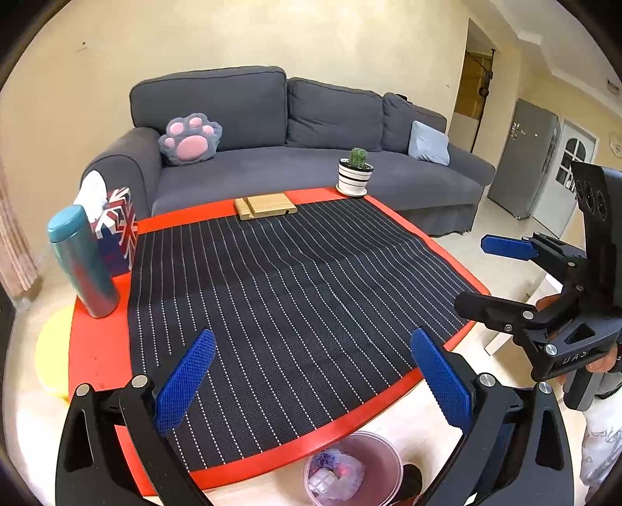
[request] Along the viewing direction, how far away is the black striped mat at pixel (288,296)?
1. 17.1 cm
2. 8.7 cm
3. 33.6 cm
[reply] 3
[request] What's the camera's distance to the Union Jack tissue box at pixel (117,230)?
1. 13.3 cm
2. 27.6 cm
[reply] 2
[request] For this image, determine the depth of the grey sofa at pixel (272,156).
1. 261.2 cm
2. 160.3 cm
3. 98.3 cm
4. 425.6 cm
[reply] 3
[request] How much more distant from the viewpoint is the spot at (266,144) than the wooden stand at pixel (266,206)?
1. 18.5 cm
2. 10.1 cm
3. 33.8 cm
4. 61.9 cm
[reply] 4
